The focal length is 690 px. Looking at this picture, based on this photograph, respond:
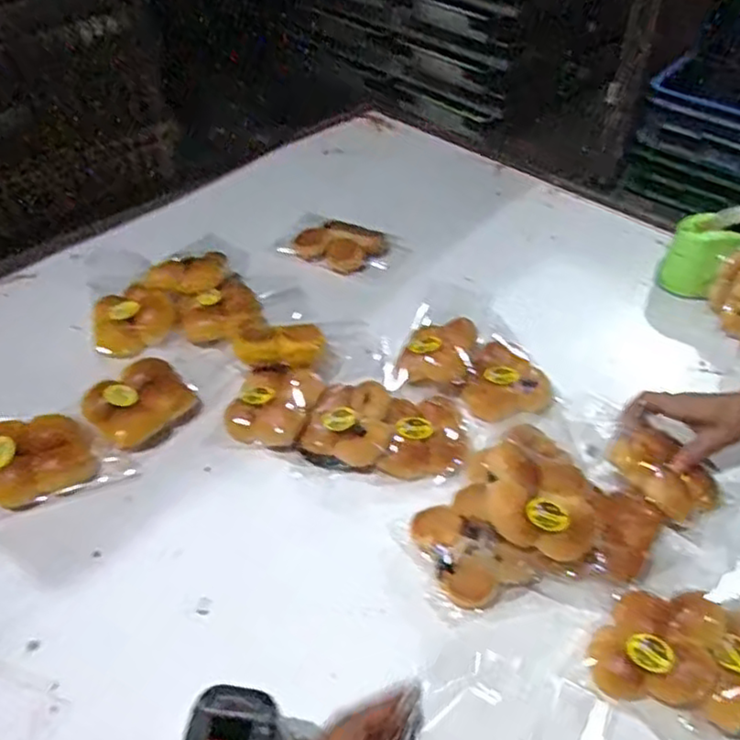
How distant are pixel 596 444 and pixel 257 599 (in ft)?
1.37

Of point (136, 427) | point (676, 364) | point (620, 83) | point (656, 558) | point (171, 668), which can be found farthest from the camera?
point (620, 83)

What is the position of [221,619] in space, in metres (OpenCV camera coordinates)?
(-0.147, 0.247, 0.680)

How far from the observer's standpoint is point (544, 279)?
3.613 feet

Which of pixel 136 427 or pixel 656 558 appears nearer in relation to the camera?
pixel 656 558

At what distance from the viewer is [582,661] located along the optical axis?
64.1 cm

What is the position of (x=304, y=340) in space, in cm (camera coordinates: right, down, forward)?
(-8.2, -3.7, 86.5)

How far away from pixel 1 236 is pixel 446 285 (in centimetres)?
70.9

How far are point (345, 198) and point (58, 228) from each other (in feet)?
1.65

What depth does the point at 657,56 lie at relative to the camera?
1662 mm

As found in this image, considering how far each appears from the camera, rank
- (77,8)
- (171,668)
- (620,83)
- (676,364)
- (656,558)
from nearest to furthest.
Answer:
1. (171,668)
2. (656,558)
3. (676,364)
4. (77,8)
5. (620,83)

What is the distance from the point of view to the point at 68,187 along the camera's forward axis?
3.831 feet

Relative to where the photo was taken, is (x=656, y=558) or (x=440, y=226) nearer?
(x=656, y=558)

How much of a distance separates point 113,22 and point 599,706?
47.16 inches

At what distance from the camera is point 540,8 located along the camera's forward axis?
5.956 ft

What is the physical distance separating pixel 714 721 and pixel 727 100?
1.48 metres

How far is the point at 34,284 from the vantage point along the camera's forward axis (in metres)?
0.99

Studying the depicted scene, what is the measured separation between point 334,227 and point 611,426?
53.5 centimetres

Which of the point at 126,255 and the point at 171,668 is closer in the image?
the point at 171,668

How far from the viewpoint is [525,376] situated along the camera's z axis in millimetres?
880

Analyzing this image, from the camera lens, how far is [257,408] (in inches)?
32.41

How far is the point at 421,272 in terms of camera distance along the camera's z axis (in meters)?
1.08

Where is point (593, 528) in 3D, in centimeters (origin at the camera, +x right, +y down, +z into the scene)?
(22.2, 15.8, 68.5)
